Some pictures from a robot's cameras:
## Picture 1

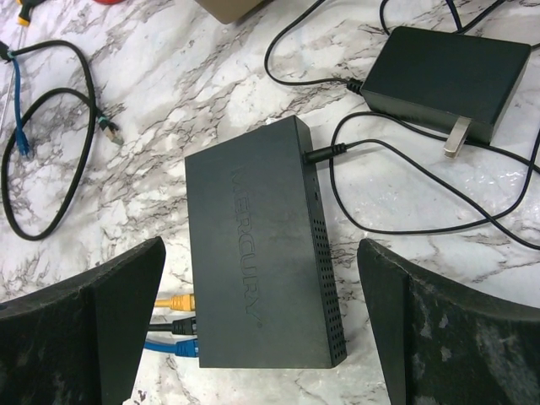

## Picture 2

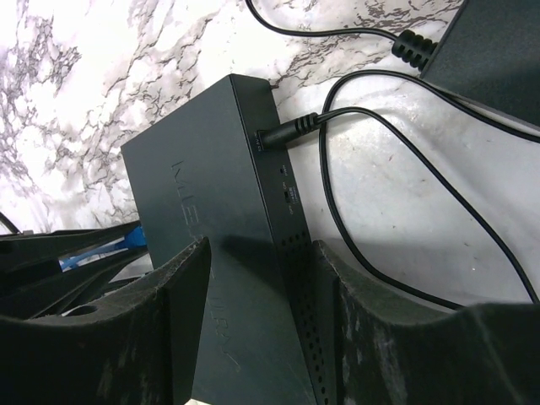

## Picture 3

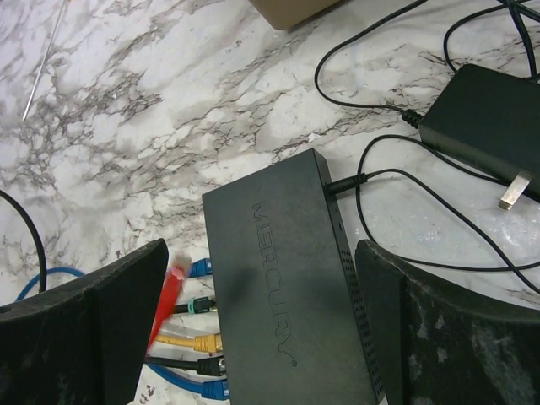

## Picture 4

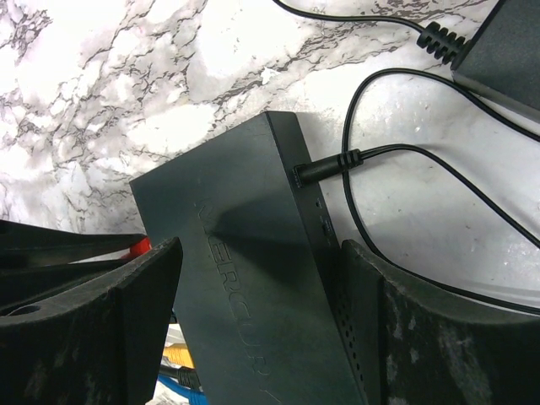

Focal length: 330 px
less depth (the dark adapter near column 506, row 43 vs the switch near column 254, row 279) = The dark adapter
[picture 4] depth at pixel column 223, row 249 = 15.9 cm
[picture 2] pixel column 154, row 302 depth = 8.1 cm
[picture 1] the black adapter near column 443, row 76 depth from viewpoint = 17.2 cm
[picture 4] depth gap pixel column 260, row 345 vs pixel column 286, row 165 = 2.5 cm
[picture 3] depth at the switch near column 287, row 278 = 21.7 cm
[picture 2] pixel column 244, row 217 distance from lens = 14.2 cm
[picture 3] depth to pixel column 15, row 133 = 52.7 cm
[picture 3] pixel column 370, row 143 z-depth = 23.0 cm
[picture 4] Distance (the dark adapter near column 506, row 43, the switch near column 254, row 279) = 12.3 cm
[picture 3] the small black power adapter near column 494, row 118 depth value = 16.9 cm
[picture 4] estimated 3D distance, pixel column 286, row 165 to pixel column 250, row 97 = 4.9 cm
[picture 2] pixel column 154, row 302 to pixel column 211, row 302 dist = 9.2 cm
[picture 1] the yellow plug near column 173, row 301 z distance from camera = 26.1 cm
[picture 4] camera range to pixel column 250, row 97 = 16.2 cm
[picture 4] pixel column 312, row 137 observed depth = 14.9 cm
